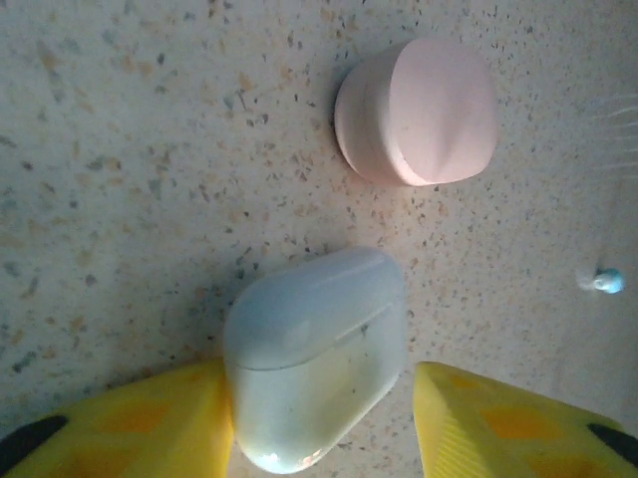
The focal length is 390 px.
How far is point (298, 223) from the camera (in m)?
0.108
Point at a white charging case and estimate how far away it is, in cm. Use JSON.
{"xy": [314, 339], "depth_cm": 8.1}
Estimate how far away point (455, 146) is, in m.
0.114
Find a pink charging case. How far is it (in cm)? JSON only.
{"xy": [417, 112], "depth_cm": 10.0}
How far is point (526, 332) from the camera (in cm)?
22.2
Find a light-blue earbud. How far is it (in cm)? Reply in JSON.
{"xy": [603, 282], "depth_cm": 30.0}
